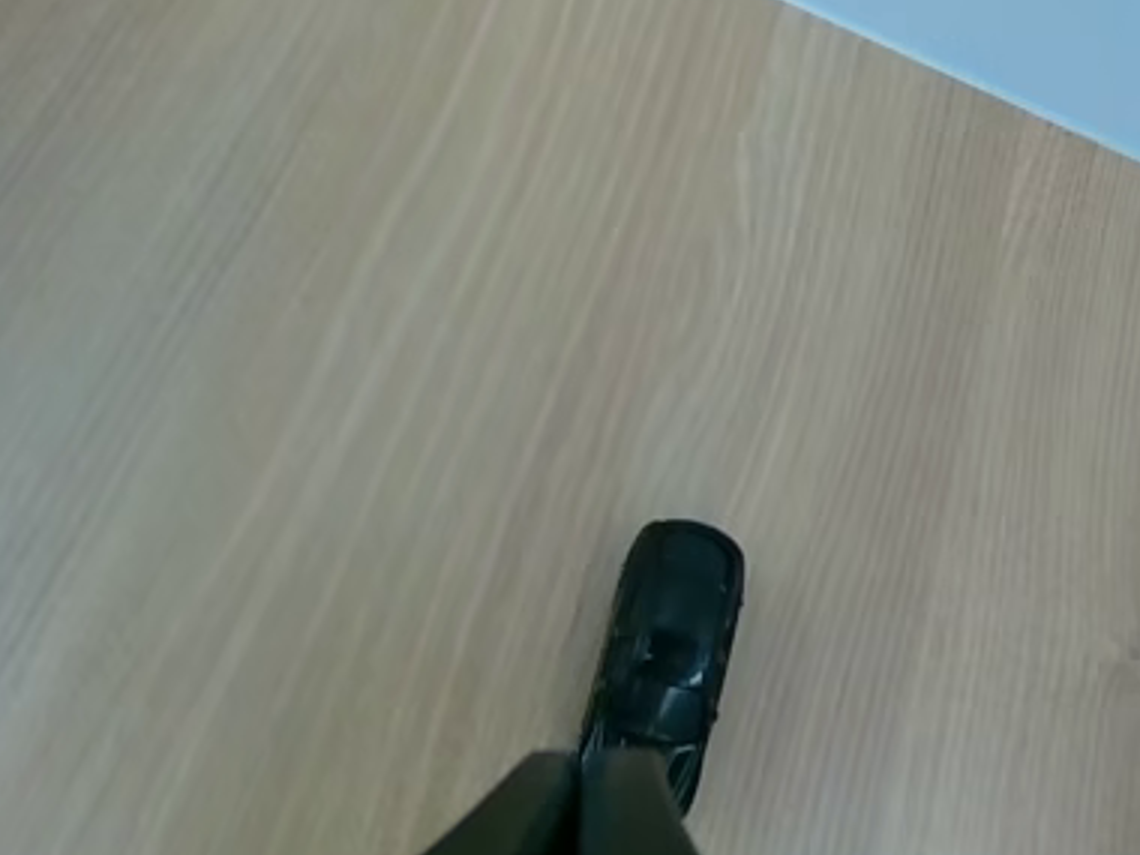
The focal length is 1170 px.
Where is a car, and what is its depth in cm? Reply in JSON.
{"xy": [670, 622], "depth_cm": 25.5}
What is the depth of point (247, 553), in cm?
25.4
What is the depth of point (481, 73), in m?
0.32
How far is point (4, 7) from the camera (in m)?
0.28
